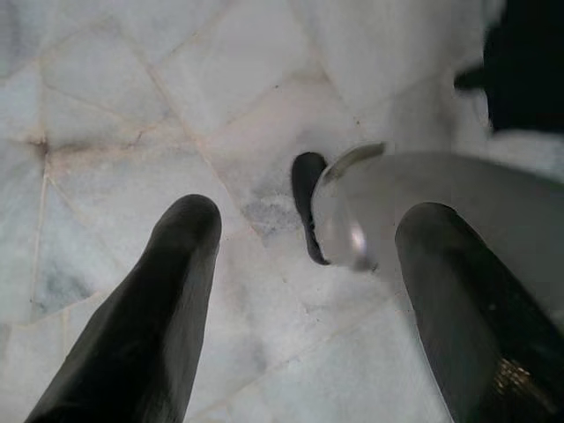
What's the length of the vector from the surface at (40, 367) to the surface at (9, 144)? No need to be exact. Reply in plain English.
The distance separating the surface at (40, 367) and the surface at (9, 144) is roughly 37 centimetres.
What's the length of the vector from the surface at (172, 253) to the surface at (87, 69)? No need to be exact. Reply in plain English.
The distance separating the surface at (172, 253) and the surface at (87, 69) is roughly 60 centimetres.
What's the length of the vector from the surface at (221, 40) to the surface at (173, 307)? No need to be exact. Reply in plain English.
The distance separating the surface at (221, 40) and the surface at (173, 307) is roughly 58 centimetres.
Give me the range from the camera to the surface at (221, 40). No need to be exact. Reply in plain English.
Seen from the camera, the surface at (221, 40) lies at a depth of 56 centimetres.
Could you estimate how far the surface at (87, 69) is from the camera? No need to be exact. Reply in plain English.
The distance between the lens and the surface at (87, 69) is 55 centimetres.
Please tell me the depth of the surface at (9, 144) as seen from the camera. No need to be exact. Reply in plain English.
The camera sees the surface at (9, 144) at a depth of 55 centimetres.
